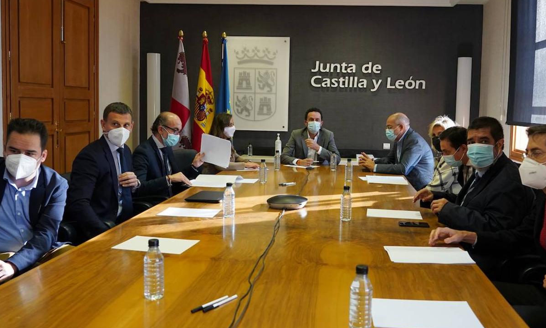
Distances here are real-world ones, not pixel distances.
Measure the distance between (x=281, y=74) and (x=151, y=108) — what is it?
184 cm

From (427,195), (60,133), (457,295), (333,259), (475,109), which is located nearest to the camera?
(457,295)

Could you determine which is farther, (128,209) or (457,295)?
(128,209)

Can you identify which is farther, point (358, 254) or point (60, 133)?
point (60, 133)

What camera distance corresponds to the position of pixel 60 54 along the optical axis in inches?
243

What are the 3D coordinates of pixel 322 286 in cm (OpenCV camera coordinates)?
(16, 41, 192)

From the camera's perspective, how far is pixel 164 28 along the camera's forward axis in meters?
8.16

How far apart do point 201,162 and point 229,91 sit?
3.16 meters

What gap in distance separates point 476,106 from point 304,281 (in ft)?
21.5

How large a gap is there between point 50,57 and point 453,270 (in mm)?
5066

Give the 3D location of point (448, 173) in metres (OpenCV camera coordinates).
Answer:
(1.24, 0.06, 4.08)

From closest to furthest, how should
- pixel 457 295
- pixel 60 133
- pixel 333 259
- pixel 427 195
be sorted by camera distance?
pixel 457 295 < pixel 333 259 < pixel 427 195 < pixel 60 133

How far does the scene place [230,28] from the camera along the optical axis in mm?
8056

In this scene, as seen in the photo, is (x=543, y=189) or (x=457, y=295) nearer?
(x=457, y=295)

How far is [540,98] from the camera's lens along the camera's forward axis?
505 centimetres

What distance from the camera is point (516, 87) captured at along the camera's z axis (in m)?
5.73

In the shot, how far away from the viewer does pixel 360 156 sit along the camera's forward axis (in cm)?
564

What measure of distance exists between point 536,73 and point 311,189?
2489 mm

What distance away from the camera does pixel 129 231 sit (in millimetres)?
2679

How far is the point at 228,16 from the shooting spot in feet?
26.4

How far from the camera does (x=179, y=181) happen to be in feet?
14.8

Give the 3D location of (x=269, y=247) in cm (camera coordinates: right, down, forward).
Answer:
(-2, 35, 242)

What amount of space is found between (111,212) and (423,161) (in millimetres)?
3175
